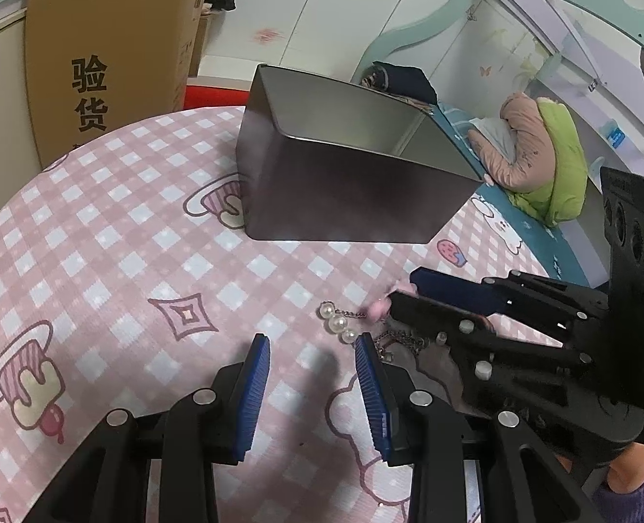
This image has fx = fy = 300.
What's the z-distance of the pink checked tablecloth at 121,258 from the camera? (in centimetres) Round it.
13

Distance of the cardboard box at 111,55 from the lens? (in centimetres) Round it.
44

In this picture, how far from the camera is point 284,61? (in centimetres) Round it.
122

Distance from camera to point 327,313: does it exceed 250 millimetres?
no

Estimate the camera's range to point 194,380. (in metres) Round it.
0.11

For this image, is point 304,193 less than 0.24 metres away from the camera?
yes

